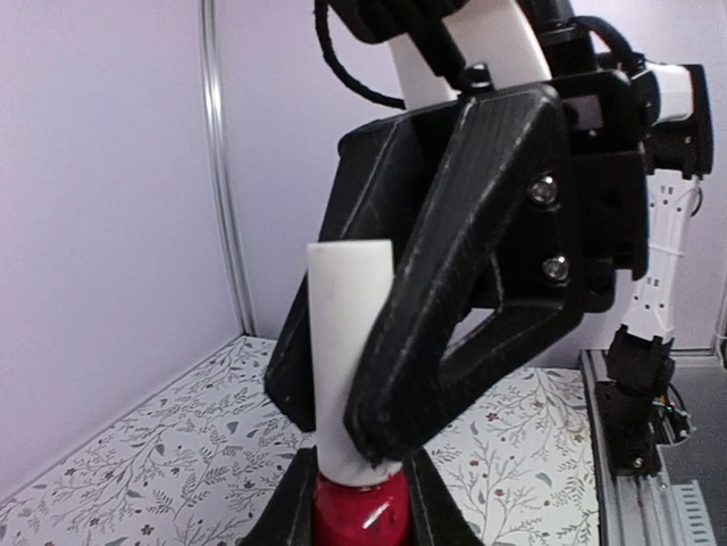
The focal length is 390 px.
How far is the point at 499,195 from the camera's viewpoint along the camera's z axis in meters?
0.07

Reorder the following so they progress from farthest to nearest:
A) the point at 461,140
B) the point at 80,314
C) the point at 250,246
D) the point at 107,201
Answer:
the point at 250,246 → the point at 107,201 → the point at 80,314 → the point at 461,140

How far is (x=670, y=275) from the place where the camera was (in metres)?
0.33

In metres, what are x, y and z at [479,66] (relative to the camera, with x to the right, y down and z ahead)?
(0.036, -0.060, 0.101)

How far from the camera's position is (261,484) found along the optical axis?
0.42m

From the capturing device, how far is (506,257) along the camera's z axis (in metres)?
0.09

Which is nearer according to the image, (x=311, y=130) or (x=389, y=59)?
(x=389, y=59)

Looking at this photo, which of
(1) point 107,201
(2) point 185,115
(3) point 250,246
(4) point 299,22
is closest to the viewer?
(1) point 107,201

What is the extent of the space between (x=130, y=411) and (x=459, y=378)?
697 mm

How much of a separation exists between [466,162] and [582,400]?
57.2cm

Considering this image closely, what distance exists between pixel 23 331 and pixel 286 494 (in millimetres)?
595

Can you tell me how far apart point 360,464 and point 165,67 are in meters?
0.82

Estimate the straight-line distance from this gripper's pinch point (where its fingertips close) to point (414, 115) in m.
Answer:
0.10

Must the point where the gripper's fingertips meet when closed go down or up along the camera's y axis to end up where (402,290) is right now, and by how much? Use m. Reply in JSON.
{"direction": "up", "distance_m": 0.048}

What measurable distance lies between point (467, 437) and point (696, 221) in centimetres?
53.0

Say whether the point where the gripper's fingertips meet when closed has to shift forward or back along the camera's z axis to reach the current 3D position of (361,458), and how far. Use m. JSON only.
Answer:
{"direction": "back", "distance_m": 0.032}

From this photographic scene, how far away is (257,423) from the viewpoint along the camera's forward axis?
1.767ft

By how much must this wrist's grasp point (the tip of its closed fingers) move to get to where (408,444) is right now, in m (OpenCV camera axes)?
(0.007, -0.024, -0.036)

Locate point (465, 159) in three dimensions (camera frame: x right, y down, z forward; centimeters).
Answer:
(2.1, -2.2, 7.4)

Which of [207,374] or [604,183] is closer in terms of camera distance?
[604,183]

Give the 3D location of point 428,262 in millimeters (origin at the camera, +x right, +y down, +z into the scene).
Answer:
(11, -1, 63)

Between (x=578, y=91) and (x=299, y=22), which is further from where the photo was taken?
(x=299, y=22)

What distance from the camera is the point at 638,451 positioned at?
14.11 inches

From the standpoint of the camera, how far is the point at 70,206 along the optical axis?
491 millimetres

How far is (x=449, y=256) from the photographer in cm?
6.2

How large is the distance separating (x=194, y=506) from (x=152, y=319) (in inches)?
15.23

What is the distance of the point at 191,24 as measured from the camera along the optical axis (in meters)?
0.68
